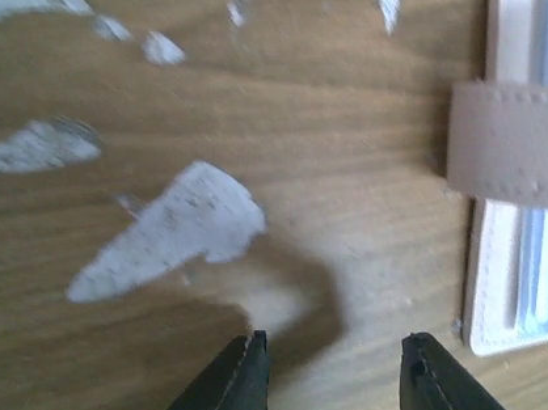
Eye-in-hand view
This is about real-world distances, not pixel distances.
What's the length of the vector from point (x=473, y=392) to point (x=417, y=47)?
2.6 inches
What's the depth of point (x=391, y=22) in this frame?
3.9 inches
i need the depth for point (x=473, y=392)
2.6 inches
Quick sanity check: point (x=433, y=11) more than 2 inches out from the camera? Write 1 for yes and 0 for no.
1
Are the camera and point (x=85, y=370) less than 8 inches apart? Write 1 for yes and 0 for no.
1
